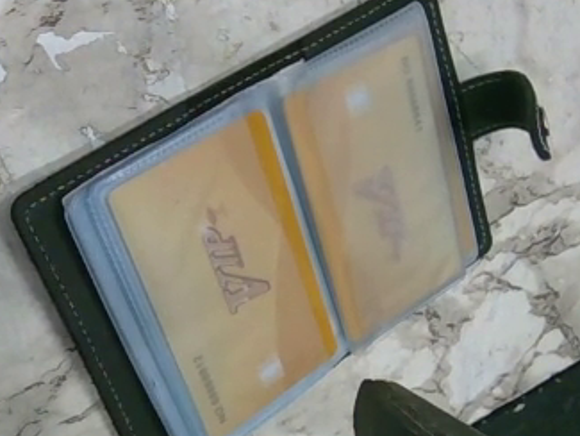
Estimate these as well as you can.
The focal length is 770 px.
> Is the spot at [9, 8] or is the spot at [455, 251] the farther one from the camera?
The spot at [455, 251].
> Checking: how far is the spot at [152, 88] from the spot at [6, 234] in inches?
2.2 inches.
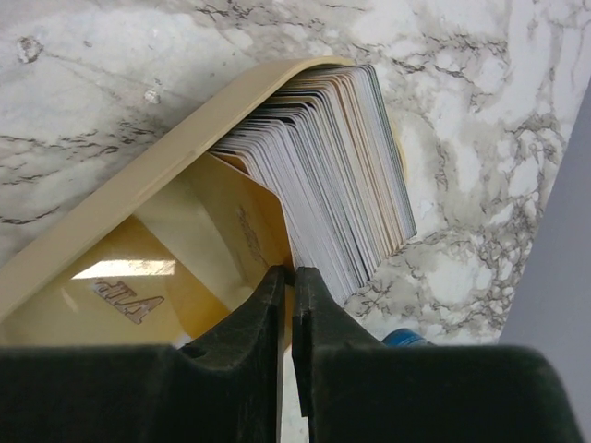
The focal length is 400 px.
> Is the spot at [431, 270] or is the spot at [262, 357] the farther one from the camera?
The spot at [431, 270].
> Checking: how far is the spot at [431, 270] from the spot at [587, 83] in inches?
10.7 inches.
